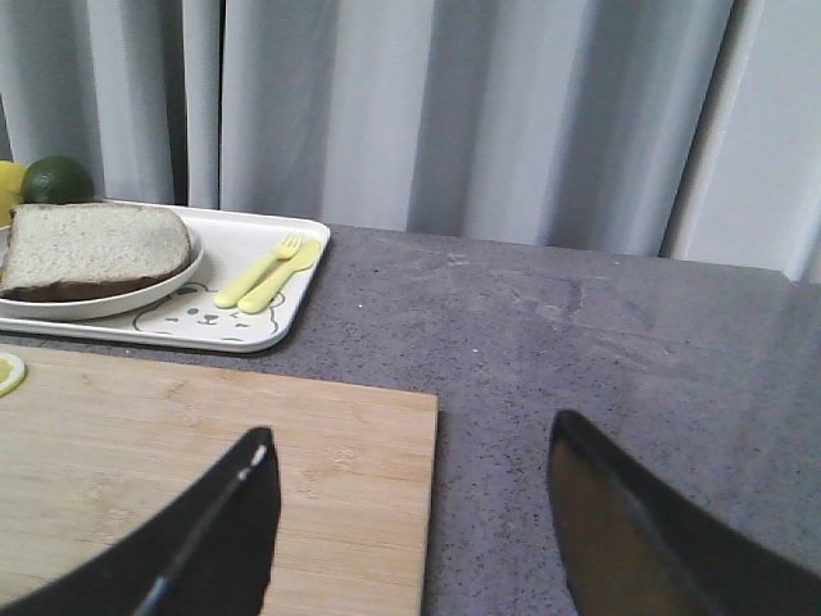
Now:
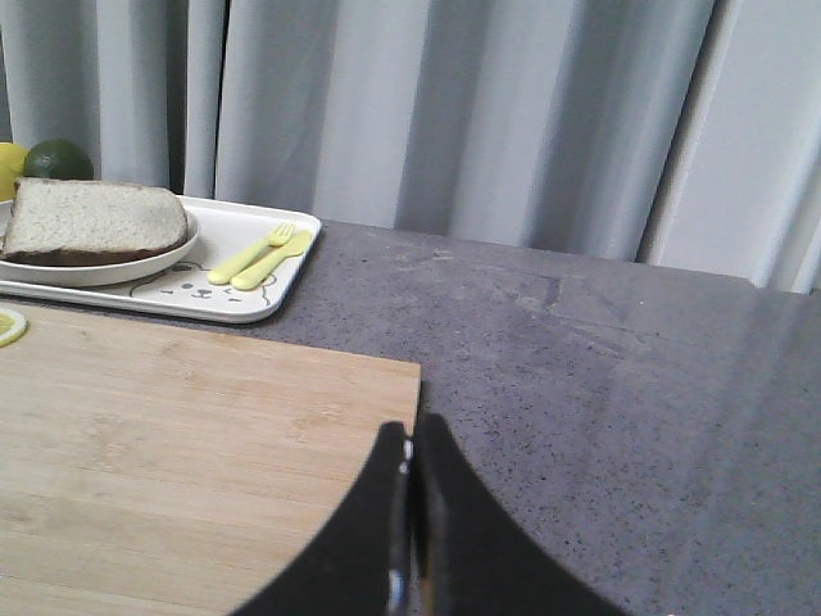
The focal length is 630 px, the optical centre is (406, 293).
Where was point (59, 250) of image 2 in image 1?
[58, 283]
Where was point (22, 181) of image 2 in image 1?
[18, 209]
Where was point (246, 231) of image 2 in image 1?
[253, 244]
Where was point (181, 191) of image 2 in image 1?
[186, 201]
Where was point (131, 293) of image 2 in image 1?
[135, 322]
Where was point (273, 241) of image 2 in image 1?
[281, 254]
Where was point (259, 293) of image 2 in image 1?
[267, 315]
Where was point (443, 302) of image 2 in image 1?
[459, 315]
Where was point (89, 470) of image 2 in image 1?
[89, 542]
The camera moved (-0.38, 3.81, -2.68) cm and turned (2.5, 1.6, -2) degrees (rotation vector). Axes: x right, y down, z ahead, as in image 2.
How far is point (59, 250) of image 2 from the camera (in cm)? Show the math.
Same point in image 1: (58, 283)
Lens distortion: small
Corrected for the turn = (58, 283) rotated by (-2.5, -1.6, 2) degrees = (35, 298)
Shift in y = 298 - 250 = 48 px
Pixels from centre = 298 - 293 = 5 px
Depth = (focal length × move down - pixels from centre × move ahead) / shift = (630 × 3.81 - 5 × (-2.68)) / 48 = (2400.3 - (-13.4)) / 48 = 2413.7 / 48 = 50.3 cm
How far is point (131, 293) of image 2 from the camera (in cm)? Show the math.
Same point in image 1: (135, 322)
Lens distortion: small
Corrected for the turn = (135, 322) rotated by (-2.5, -1.6, 2) degrees = (112, 340)
Shift in y = 340 - 293 = 47 px
Pixels from centre = 340 - 293 = 47 px
Depth = (focal length × move down - pixels from centre × move ahead) / shift = (630 × 3.81 - 47 × (-2.68)) / 47 = (2400.3 - (-125.96)) / 47 = 2526.26 / 47 = 53.8 cm
